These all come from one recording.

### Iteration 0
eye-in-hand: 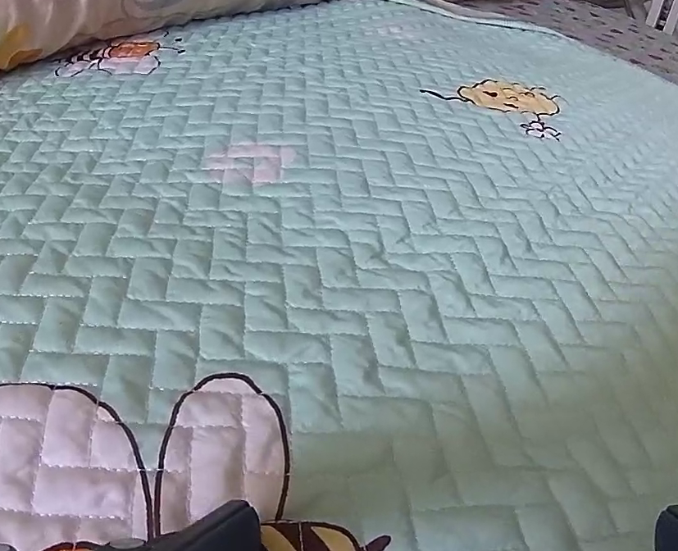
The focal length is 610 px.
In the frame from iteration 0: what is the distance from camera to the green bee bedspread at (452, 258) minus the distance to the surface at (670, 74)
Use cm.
-52.7 cm

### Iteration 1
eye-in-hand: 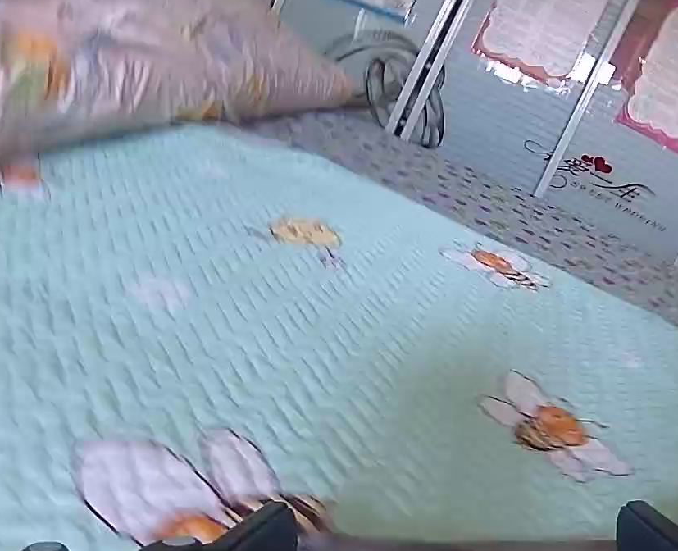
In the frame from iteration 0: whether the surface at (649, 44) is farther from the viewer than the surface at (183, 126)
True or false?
true
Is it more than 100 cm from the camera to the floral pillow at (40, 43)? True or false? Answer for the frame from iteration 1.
false
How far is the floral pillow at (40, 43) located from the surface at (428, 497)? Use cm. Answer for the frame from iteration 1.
58.4 cm
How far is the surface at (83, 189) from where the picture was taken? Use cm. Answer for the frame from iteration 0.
29.2 cm
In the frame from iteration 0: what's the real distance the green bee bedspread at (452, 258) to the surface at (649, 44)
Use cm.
101.2 cm
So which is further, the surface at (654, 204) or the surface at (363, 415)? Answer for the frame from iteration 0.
the surface at (654, 204)
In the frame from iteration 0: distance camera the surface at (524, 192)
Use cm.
33.9 cm
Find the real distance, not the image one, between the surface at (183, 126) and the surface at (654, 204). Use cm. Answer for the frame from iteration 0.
30.2 cm
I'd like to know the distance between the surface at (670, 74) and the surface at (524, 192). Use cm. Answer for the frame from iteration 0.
65.8 cm
